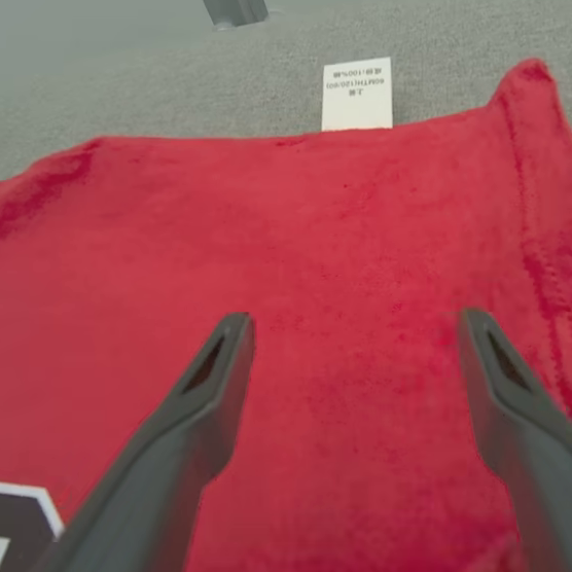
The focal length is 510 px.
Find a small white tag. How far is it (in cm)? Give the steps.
Location: (356, 82)
Endpoints: (323, 95), (391, 92)
Size in pixels = sqrt((391 - 323)^2 + (95 - 92)^2) = 68 px
Real size ≈ 2.6 cm
Depth = focal length * real size / size in pixels = 510 * 2.6 / 68 = 19.5 cm
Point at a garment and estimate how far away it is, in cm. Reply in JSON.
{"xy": [3, 316], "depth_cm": 18.0}
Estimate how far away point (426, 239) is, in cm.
15.2
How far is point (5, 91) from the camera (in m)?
0.329
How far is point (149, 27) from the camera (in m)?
0.639
